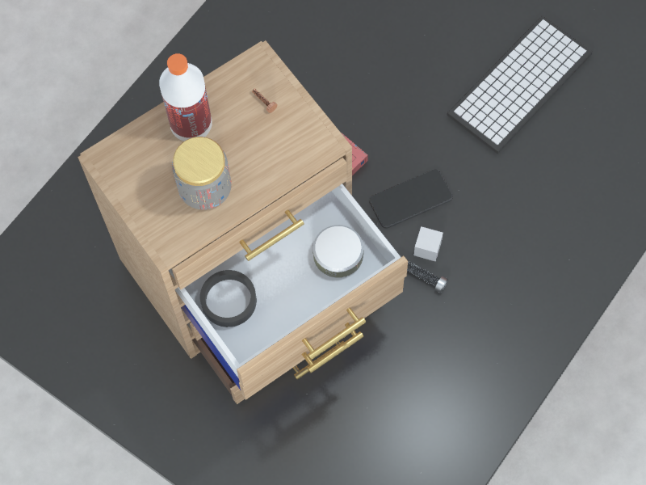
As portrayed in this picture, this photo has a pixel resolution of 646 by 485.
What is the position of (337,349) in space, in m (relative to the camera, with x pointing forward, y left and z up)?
(2.273, -0.024, -0.180)

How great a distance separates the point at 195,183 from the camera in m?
2.053

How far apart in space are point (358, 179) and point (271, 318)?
49.1 cm

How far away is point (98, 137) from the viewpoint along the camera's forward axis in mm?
2688

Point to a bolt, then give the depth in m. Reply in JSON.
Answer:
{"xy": [270, 105], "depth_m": 2.191}

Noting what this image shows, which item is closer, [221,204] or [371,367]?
[221,204]

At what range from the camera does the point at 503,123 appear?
104.93 inches

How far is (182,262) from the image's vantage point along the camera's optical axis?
6.968 ft

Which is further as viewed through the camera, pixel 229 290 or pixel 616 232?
pixel 616 232

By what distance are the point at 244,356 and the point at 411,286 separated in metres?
0.456

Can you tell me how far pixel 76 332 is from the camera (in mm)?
2530

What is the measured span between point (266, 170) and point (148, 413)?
22.43 inches

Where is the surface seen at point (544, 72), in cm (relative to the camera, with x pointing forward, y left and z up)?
(271.1, -44.4, 34.1)

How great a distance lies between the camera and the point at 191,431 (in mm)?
2453

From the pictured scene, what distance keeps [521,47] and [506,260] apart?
1.510 ft

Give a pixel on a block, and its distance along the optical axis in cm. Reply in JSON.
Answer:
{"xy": [428, 243], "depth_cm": 254.0}

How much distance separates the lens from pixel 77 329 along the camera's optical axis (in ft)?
8.308

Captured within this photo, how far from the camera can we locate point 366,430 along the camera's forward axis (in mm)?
2448

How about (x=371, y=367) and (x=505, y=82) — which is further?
(x=505, y=82)
